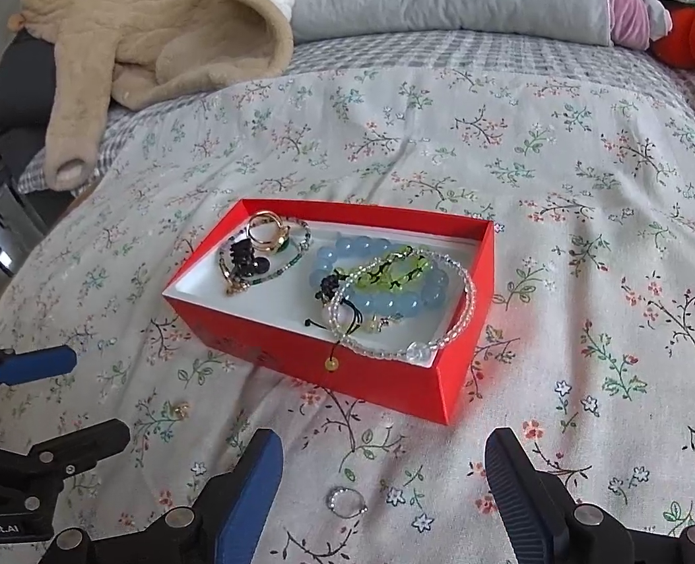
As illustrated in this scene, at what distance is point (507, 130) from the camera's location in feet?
1.21

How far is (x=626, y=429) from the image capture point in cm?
15.8

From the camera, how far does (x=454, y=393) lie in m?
0.19

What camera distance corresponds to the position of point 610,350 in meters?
0.19

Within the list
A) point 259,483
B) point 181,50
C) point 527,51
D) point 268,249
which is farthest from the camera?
point 181,50

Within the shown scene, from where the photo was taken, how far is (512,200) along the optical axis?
0.953 feet

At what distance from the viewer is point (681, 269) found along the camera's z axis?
20.1 cm

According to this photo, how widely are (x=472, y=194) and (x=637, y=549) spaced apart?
283mm

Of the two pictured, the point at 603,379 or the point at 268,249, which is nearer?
the point at 603,379

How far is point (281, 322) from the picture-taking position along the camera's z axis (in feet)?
0.61

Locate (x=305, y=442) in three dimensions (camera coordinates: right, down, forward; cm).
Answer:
(-2.3, 8.3, 20.0)

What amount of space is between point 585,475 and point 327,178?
0.34 m

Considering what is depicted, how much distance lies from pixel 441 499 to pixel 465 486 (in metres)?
0.01

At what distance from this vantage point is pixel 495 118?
376mm

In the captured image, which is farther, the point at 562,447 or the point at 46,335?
the point at 46,335

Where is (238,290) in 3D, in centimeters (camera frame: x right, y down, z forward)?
(-6.3, 0.4, 23.1)

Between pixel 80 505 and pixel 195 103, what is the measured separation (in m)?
0.57

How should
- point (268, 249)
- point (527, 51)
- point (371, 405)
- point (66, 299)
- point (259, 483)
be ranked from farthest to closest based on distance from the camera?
point (527, 51) → point (66, 299) → point (268, 249) → point (371, 405) → point (259, 483)

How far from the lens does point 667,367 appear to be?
6.70 inches

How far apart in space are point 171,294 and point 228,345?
0.05m

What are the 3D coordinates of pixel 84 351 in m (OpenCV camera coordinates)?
(-0.238, 0.054, 0.306)

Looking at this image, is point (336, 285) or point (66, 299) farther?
point (66, 299)

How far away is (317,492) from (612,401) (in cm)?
15.9
